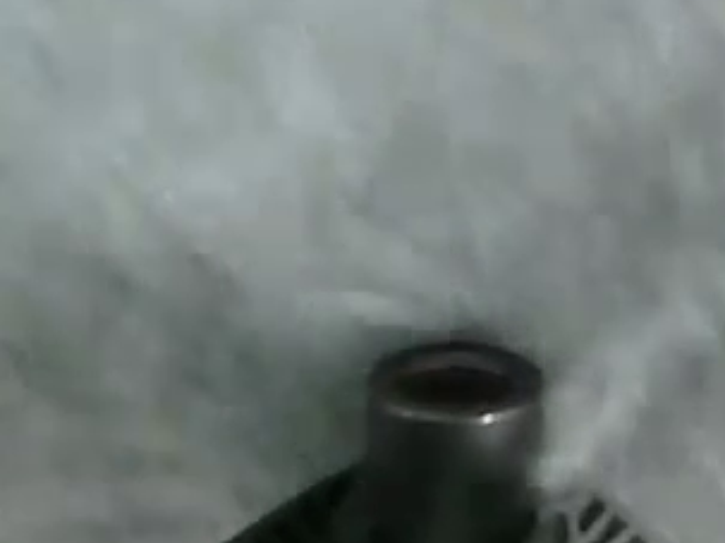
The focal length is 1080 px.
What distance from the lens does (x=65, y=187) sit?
10.3 centimetres

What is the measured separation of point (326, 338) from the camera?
0.358 ft

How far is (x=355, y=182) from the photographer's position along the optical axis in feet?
0.332

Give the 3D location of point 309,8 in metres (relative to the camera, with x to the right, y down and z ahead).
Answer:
(-0.004, -0.022, 0.094)

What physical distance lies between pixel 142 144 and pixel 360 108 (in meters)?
0.020

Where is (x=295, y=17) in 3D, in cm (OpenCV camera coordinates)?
(-0.6, -2.2, 9.5)

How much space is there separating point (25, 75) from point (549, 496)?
6.6 cm

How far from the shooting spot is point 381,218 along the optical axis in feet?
0.336

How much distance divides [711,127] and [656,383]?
28mm

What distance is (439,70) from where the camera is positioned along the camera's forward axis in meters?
0.096

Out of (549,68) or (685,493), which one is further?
(685,493)

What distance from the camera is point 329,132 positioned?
0.099 meters

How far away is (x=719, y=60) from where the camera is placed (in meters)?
0.093

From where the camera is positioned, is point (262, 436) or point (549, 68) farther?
point (262, 436)

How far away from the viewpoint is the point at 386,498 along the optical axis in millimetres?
108

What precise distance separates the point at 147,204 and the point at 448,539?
0.044 metres

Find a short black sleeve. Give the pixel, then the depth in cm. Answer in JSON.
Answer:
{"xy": [453, 450], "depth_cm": 10.1}
